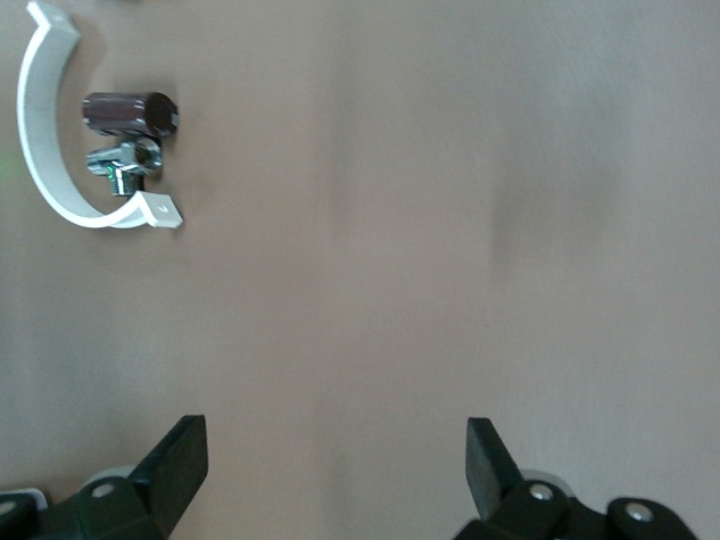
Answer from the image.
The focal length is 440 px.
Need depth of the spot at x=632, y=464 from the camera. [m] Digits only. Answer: 0.210
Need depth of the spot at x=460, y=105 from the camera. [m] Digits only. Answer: 0.226
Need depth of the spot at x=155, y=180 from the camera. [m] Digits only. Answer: 0.316
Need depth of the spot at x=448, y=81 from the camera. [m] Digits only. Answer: 0.227
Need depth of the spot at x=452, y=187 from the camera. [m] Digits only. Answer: 0.232
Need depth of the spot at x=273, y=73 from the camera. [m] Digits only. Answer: 0.270
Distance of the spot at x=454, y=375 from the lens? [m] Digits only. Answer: 0.243
